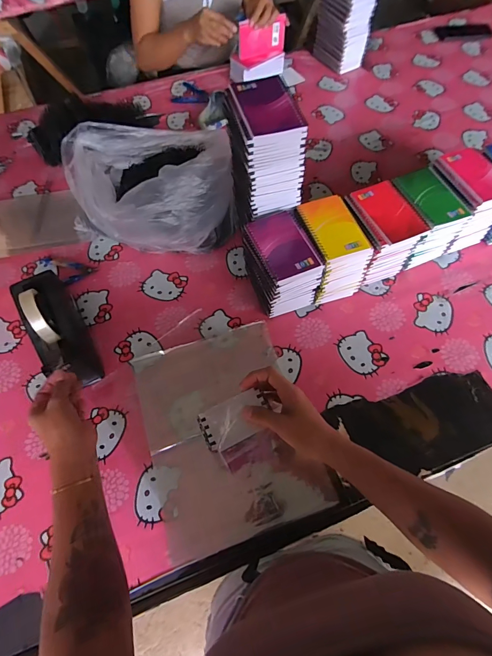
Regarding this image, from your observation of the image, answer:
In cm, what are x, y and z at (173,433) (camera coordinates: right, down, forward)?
(-12.1, 17.5, 58.4)

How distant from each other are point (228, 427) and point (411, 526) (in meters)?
0.24

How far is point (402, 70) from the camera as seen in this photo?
108.0 centimetres

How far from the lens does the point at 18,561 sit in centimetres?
50.5

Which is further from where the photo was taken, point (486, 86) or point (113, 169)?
point (486, 86)

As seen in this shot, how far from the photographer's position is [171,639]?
1187 mm

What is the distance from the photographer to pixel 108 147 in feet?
2.55

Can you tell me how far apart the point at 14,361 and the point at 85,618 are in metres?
0.47

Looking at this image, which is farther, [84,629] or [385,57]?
[385,57]

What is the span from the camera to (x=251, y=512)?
539 mm

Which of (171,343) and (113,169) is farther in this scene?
(113,169)

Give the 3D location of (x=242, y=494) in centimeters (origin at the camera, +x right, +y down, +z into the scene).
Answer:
(-0.5, 25.8, 54.4)

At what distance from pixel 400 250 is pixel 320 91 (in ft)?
2.30

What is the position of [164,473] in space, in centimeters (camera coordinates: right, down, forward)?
(-12.7, 22.7, 55.0)

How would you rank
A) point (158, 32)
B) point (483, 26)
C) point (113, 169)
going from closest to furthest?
1. point (113, 169)
2. point (158, 32)
3. point (483, 26)

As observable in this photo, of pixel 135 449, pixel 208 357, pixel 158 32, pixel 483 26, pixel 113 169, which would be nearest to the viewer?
pixel 135 449

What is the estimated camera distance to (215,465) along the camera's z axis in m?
0.55

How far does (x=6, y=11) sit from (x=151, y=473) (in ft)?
6.88

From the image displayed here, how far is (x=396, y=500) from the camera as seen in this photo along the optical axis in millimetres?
397

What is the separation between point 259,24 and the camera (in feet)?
3.10

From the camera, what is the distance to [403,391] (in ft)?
2.00

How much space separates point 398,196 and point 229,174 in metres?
0.32

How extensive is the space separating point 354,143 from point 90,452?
93.0cm
